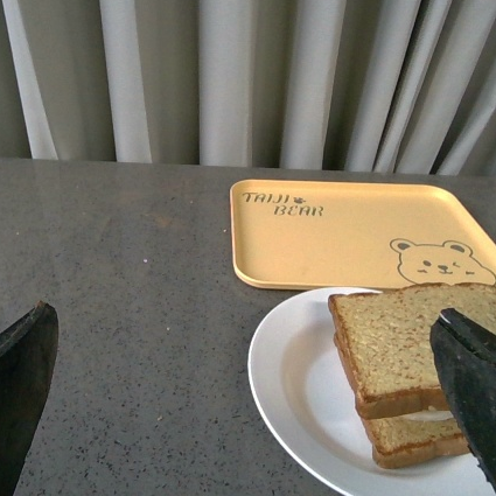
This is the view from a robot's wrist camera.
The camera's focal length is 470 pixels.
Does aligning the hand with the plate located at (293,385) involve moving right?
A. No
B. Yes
B. Yes
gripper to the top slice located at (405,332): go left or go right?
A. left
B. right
B. right
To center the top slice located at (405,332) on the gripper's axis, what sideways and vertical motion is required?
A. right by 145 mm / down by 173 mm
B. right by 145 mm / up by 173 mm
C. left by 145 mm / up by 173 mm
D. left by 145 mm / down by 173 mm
A. right by 145 mm / down by 173 mm
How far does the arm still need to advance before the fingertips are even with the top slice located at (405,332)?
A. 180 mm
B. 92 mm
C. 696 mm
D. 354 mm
A. 180 mm
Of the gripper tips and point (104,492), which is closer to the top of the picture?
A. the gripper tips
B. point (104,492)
A. the gripper tips
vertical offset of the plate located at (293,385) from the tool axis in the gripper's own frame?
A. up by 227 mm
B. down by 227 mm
B. down by 227 mm
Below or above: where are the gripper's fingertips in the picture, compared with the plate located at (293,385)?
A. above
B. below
A. above
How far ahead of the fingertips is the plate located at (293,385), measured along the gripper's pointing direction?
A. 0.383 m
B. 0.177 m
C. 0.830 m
B. 0.177 m
